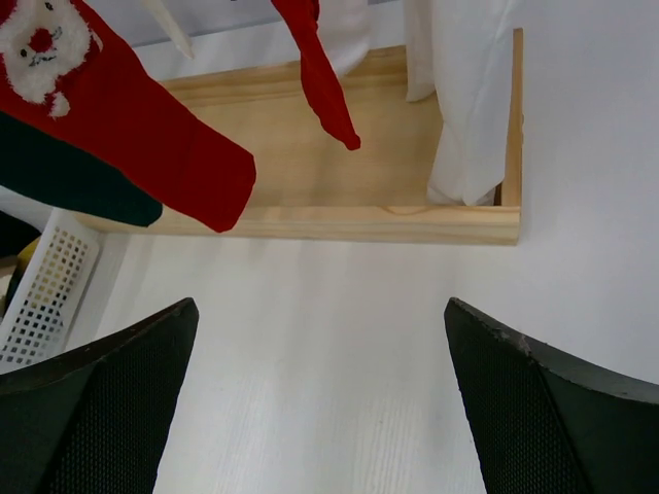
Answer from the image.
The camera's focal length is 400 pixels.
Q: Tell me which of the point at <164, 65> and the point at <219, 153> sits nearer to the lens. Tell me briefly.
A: the point at <219, 153>
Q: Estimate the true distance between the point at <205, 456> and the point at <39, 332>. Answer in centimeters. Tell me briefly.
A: Around 25.8 centimetres.
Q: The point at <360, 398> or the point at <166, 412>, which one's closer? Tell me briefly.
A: The point at <166, 412> sits closer.
